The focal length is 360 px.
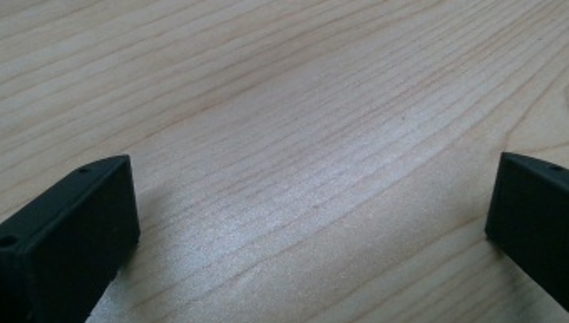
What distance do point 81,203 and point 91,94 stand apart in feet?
0.341

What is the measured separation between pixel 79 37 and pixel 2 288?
0.490 feet

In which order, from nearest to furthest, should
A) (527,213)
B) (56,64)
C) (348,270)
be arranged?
(527,213), (348,270), (56,64)

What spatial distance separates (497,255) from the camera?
13.1 centimetres

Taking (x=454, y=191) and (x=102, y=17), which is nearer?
(x=454, y=191)

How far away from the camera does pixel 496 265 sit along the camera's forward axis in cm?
12.9

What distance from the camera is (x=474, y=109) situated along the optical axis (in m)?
0.157

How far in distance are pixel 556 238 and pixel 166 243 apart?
0.369 ft

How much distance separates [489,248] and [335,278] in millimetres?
56

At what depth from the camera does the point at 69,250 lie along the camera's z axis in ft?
0.220

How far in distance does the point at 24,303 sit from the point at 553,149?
0.586ft

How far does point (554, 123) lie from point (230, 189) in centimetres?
13.8

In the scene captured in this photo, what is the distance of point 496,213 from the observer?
0.098 m

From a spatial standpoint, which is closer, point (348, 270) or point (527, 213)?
point (527, 213)

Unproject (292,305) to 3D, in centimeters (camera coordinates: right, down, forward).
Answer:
(0.2, 4.7, 12.2)

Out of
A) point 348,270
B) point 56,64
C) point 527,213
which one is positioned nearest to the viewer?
point 527,213

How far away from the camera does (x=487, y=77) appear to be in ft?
0.539

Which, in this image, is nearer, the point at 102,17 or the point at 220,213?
the point at 220,213

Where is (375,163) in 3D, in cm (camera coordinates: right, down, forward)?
(3.6, 0.0, 14.5)

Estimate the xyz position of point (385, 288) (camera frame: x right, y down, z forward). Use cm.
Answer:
(3.4, 4.3, 12.5)

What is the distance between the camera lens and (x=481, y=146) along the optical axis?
0.489 ft

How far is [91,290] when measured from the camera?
7.6cm

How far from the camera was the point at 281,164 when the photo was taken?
0.143 m
